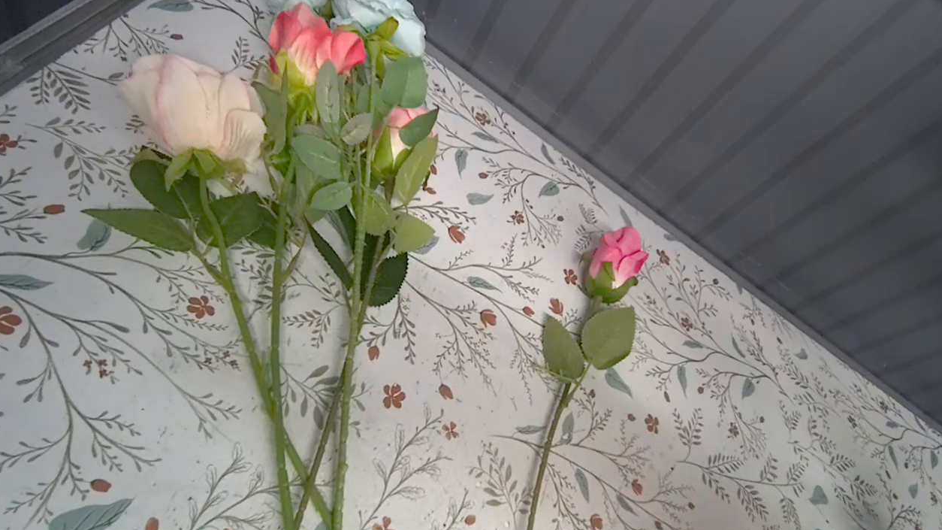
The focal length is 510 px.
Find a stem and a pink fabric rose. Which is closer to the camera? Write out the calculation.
Stem: pixel (568, 389), depth ≈ 40.1 cm
Pink fabric rose: pixel (307, 44), depth ≈ 36.0 cm
Comparison: 36.0 < 40.1
Closer: pink fabric rose
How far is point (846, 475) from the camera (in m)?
0.543
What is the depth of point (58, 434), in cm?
24.8
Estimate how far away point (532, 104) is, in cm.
56.7
